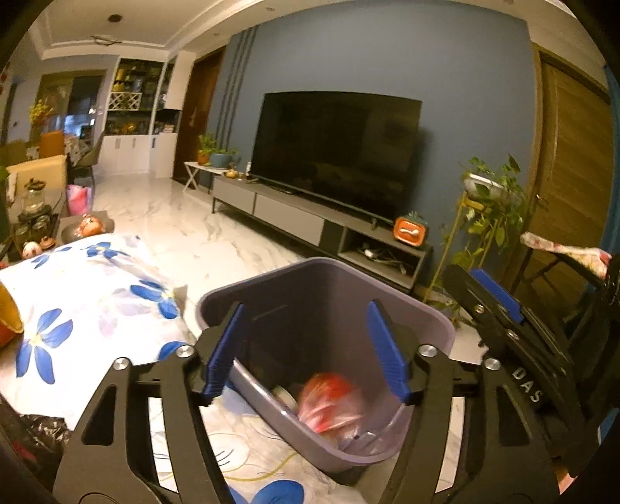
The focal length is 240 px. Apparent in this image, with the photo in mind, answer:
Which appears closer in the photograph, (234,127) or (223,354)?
(223,354)

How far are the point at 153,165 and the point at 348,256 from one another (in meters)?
4.19

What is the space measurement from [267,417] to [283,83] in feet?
8.20

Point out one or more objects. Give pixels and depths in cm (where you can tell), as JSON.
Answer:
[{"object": "pink-white scrap", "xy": [566, 252]}, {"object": "blue-flowered cloth", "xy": [78, 302]}, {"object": "TV cabinet", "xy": [310, 221], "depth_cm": 153.8}, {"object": "purple trash bin", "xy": [426, 310], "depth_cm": 27.2}, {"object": "crumpled black bag", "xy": [35, 430]}, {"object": "marble floor", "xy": [186, 233], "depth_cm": 175.4}]

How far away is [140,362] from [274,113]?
2.17 meters

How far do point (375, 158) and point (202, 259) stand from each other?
1319mm

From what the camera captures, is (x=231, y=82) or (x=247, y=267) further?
(x=231, y=82)

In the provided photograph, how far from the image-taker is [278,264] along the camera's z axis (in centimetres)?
159.6

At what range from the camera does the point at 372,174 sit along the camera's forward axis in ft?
4.85

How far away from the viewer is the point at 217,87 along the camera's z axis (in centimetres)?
257.8

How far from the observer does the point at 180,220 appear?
198.0 centimetres

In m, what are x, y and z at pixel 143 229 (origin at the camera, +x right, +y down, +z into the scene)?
(-1.392, -0.166, 1.640)

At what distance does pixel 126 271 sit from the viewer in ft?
0.83

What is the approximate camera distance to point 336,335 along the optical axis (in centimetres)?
35.2

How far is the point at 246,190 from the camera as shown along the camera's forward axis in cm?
187.9

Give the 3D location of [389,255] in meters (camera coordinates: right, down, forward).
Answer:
(0.535, 0.041, 1.495)

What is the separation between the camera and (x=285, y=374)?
349 millimetres

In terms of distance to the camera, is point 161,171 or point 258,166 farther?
point 161,171
